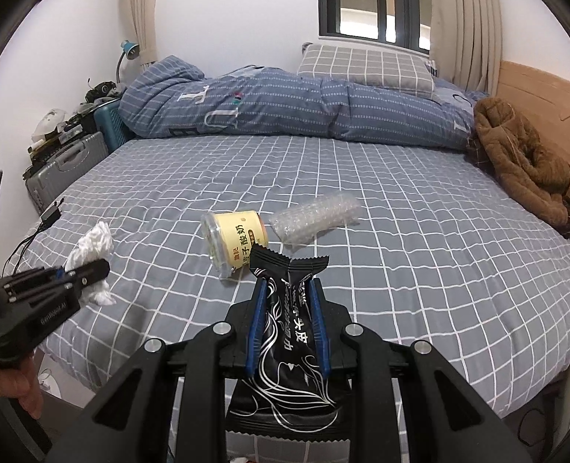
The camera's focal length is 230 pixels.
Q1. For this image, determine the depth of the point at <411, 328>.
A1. Roughly 22.2 cm.

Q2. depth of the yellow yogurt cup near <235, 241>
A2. Roughly 26.4 cm.

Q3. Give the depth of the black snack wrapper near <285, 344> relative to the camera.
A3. Roughly 10.0 cm.

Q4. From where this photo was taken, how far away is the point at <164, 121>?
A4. Roughly 82.4 cm.

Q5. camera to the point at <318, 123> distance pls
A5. Roughly 73.0 cm.

